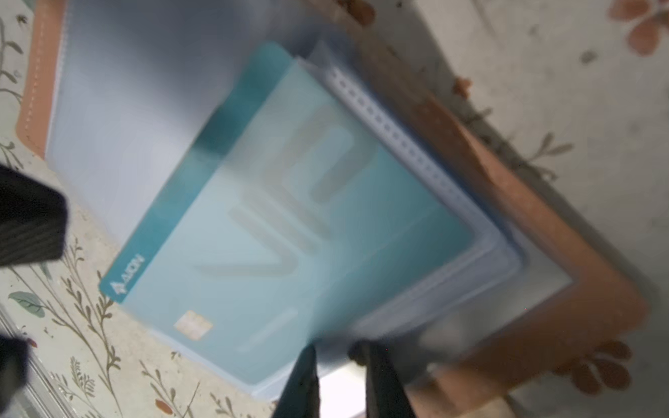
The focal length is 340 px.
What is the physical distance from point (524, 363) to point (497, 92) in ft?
0.19

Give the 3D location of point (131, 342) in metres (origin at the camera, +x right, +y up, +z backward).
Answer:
(-0.092, -0.055, -0.163)

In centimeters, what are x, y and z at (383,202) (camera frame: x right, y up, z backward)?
(1.0, 0.2, -7.1)

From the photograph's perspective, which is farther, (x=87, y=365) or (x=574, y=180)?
(x=87, y=365)

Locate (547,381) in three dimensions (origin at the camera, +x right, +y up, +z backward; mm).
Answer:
(52, -39, -84)

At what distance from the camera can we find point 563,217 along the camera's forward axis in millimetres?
68

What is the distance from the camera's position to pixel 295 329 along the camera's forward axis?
0.308 feet

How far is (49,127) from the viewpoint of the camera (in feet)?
0.40

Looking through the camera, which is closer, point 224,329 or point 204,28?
point 204,28

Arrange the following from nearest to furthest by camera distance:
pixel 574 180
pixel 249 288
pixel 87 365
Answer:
pixel 574 180, pixel 249 288, pixel 87 365

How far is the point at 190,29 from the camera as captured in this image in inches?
3.13

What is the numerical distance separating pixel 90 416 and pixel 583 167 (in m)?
0.27

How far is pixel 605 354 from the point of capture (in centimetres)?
7.6

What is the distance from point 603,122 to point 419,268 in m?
0.04

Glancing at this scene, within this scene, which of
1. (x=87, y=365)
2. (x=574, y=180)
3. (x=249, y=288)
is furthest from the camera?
(x=87, y=365)

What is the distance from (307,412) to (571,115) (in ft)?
0.25

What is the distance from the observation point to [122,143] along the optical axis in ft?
0.34

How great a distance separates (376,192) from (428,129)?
0.054ft

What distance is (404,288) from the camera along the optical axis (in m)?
0.08

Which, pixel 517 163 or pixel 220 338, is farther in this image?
pixel 220 338

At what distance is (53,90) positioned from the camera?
0.368 feet

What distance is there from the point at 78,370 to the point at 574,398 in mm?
231

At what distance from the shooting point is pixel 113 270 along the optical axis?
0.10 m
